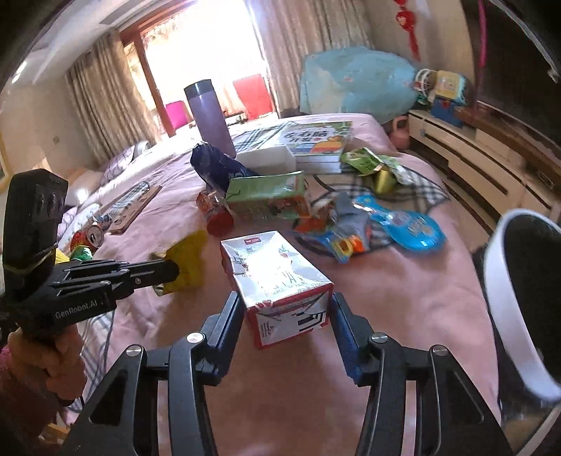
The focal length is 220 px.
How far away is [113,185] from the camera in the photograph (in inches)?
53.70

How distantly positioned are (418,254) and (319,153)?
0.672 feet

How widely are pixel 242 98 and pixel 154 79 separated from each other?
1.56 meters

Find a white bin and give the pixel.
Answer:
(508,316)

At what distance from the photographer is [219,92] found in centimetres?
273.8

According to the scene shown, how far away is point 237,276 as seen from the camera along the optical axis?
4.89 inches

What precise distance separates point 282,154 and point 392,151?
218 mm

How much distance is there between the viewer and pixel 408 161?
274 millimetres

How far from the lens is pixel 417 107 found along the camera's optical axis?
1.11 m

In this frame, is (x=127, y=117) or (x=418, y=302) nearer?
(x=418, y=302)

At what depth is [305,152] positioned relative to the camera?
1.024 ft

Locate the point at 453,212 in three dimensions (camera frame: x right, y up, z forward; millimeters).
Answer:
(189, 32, 186)

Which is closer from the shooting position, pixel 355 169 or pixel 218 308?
pixel 218 308

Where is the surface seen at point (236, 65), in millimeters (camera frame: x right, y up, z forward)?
(-718, 2621, 2388)

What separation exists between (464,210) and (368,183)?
0.95 metres

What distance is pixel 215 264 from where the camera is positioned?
0.22 metres

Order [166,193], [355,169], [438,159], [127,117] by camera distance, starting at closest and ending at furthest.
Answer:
[355,169] → [166,193] → [438,159] → [127,117]

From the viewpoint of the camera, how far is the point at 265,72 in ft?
5.91
